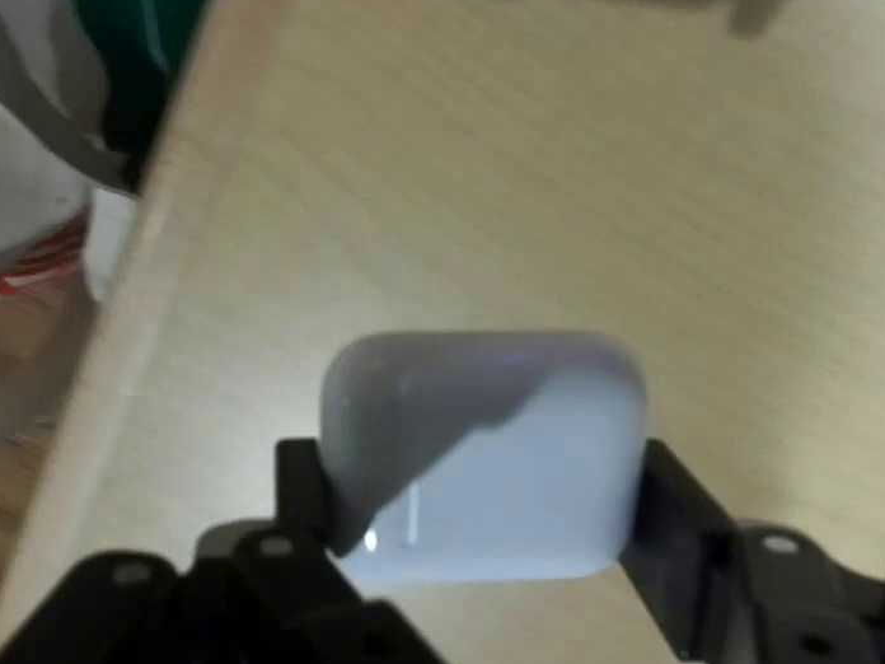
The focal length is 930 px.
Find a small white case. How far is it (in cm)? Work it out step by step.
Position in the image: (492, 458)
Endpoints: (321, 462), (644, 458)
Span in the image = √((644 - 321)² + (462 - 458)²) = 323 px
True span ≈ 5.3 cm
Depth = focal length · true span / span in the image = 930 · 5.3 / 323 = 15.3 cm
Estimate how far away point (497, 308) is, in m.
0.277
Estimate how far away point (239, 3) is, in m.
0.256
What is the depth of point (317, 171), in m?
0.271
